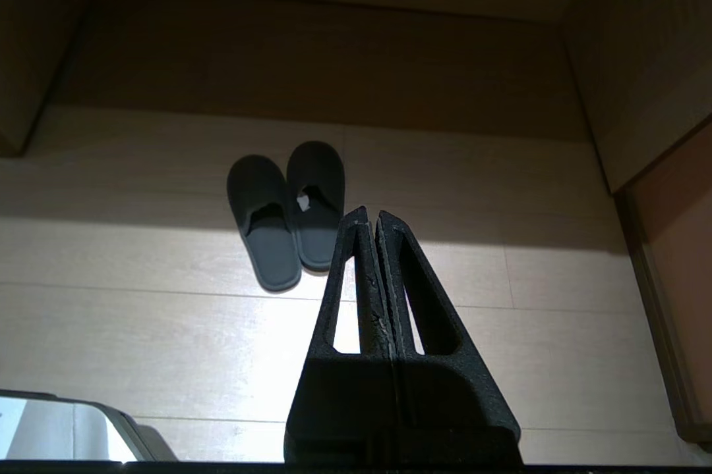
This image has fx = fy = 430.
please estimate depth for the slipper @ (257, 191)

29.7 inches

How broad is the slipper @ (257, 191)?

3.6 inches

